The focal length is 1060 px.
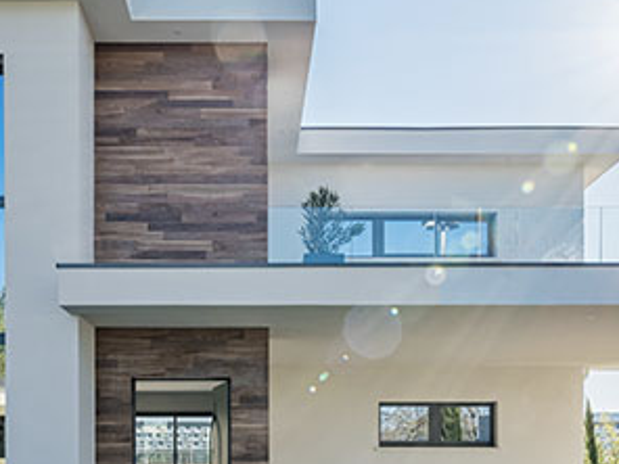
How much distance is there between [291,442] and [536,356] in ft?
12.6

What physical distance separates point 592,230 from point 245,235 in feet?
12.9

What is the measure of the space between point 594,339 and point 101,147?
647cm

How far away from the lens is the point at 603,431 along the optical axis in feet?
73.4

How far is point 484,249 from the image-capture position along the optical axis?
12061mm

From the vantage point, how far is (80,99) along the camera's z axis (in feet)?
37.4

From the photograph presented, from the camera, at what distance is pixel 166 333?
1239 centimetres

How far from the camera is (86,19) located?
11871 millimetres

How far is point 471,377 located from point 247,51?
6.44 meters

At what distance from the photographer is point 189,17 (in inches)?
473

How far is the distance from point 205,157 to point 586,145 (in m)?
7.11

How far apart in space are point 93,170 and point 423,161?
631cm

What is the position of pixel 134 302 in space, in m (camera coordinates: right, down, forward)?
(-1.79, 0.71, 10.68)

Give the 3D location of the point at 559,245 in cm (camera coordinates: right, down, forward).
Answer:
(269, 15, 1169)

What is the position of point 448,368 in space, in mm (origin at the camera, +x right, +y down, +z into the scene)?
(2088, 2078, 16153)

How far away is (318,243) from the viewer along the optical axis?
39.0 ft

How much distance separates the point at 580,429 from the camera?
16.3m

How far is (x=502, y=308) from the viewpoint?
36.4 feet
